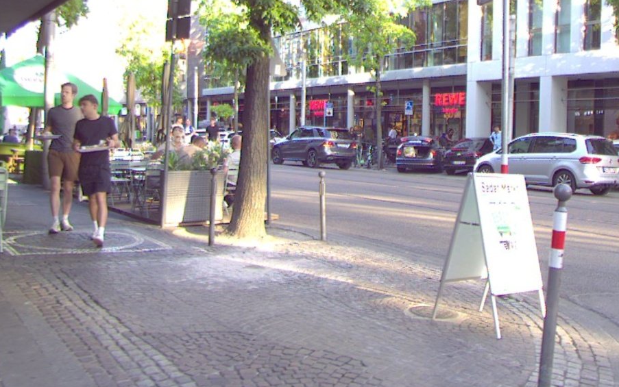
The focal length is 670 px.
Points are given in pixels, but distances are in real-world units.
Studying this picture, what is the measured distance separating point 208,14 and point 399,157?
19209 millimetres

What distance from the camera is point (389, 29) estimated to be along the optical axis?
2970 centimetres

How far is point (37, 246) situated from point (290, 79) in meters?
37.0

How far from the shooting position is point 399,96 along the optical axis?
112 feet

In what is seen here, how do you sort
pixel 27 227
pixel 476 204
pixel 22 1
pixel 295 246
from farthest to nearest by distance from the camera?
pixel 22 1 → pixel 27 227 → pixel 295 246 → pixel 476 204

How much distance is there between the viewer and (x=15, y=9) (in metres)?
13.2

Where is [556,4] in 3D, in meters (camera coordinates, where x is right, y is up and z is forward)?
(10.16, 7.46, 27.01)

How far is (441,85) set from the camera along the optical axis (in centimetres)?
3703

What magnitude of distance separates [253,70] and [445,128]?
26115mm

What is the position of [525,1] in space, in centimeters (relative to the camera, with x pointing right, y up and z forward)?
(913, 782, 2784)

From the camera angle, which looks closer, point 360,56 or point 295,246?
point 295,246

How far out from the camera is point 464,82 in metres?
30.6

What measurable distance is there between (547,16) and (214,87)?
31.4m

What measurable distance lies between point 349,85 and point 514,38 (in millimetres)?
12651

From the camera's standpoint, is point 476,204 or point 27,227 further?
point 27,227

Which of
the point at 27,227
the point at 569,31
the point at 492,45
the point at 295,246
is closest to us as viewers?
the point at 295,246

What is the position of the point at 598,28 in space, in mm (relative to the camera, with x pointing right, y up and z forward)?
(10888, 5982, 24813)

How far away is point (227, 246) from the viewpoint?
8.14 metres

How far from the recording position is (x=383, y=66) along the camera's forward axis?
35608 millimetres

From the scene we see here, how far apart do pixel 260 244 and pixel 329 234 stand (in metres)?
1.48

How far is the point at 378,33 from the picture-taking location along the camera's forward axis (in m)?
29.3

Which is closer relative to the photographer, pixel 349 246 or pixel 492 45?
pixel 349 246

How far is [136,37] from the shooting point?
54.0 metres
